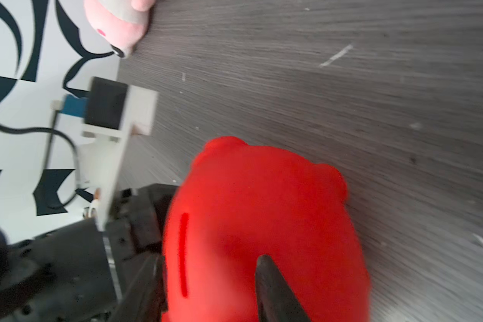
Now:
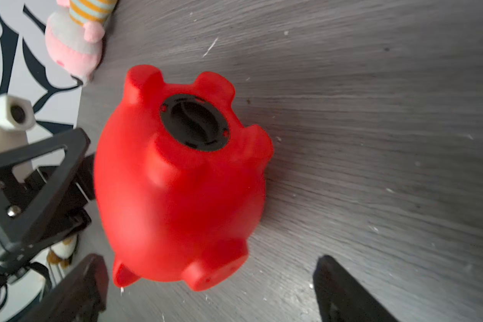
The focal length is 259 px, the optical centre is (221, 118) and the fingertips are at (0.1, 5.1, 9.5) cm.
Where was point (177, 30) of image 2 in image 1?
[272, 17]
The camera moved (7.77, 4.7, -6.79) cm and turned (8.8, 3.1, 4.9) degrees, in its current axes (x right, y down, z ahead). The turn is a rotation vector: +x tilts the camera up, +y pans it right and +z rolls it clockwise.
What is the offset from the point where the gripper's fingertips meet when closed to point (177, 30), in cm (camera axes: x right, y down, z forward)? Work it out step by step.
Same point in image 1: (272, 17)
Lens distortion: small
Without the rotation = (272, 17) rotated by (-8.8, -3.1, -4.9) degrees = (249, 58)
Shift in x = 249 - 177 = 72 px
Pixels from centre = 249 - 221 = 28 px
Depth = (focal length × move right - pixels from centre × move ahead) / shift = (259 × 7.77 - 28 × (-6.79)) / 72 = (2012.43 - (-190.12)) / 72 = 2202.55 / 72 = 30.6 cm
Right of the camera ≈ -5.2 cm
Down from the camera ≈ -9.7 cm
Offset = (right, down, depth) - fingertips = (-5.2, -9.7, 30.6) - (0.1, 5.1, 9.5) = (-5.3, -14.8, 21.1) cm
Would closing now pinch that exact spot? no
